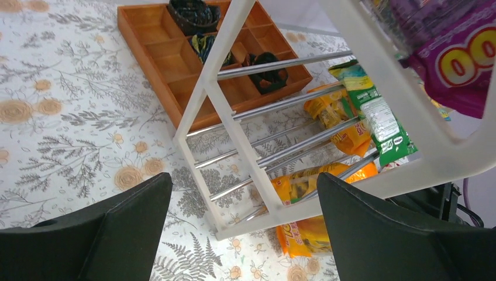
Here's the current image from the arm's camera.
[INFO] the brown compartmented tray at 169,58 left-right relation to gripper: left
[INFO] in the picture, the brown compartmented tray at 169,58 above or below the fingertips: above
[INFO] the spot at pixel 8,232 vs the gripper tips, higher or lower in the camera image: lower
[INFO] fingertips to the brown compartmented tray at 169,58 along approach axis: 36.8 centimeters
